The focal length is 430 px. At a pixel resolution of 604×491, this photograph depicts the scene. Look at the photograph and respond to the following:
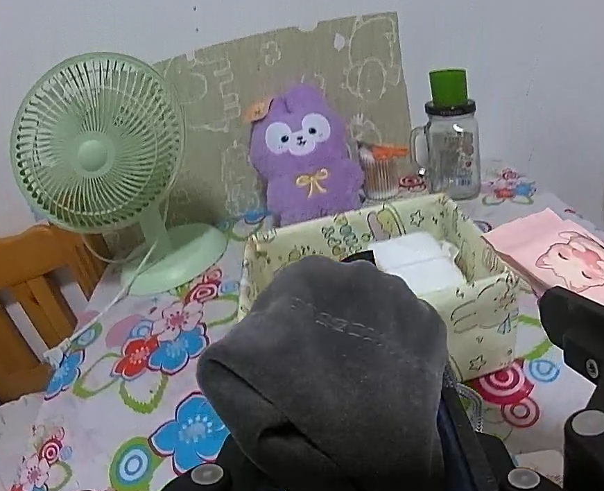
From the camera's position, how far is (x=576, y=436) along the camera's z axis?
0.06 metres

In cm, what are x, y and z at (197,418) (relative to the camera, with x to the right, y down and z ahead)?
(-9.6, 15.0, 34.8)

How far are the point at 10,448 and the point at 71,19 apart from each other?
0.65 m

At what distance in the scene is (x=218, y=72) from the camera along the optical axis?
2.022ft

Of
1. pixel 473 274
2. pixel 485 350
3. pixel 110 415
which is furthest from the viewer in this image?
pixel 110 415

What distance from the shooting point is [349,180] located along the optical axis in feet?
1.92

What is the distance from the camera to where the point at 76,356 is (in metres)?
0.47

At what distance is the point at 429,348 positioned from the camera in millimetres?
99

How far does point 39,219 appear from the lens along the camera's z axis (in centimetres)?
67.1

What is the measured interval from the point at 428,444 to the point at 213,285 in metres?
0.48

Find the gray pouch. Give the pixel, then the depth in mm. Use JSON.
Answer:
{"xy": [329, 383], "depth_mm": 85}

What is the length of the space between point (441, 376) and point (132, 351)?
435mm

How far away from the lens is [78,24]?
0.55m

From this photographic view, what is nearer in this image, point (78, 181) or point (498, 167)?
point (78, 181)

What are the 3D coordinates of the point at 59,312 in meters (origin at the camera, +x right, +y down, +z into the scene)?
(-0.479, 0.117, 0.732)

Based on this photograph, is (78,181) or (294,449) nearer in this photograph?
(294,449)

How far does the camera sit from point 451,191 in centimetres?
58.3

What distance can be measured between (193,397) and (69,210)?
10.49 inches
